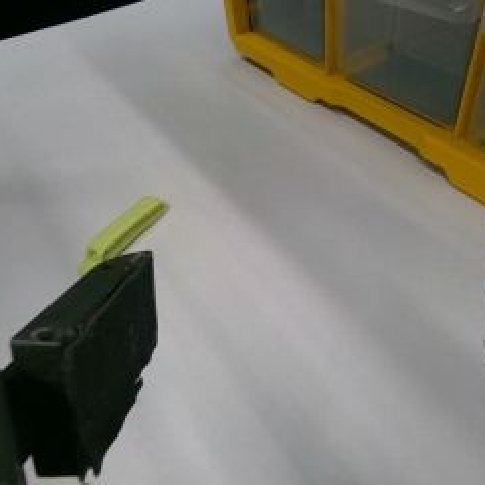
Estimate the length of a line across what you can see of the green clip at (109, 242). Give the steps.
True size ≈ 6.4 cm
Endpoints: (77, 269), (162, 201)
Apparent size = sqrt((162 - 77)^2 + (269 - 201)^2) = 109 px
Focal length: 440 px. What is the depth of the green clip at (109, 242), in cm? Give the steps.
Distance from the camera = focal length * true size / apparent size = 440 * 6.4 / 109 = 25.8 cm
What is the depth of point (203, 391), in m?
0.197
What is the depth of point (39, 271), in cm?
25.8
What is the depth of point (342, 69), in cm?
33.2
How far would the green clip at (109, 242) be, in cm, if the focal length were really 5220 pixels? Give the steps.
Distance from the camera = focal length * true size / apparent size = 5220 * 6.4 / 109 = 306.5 cm
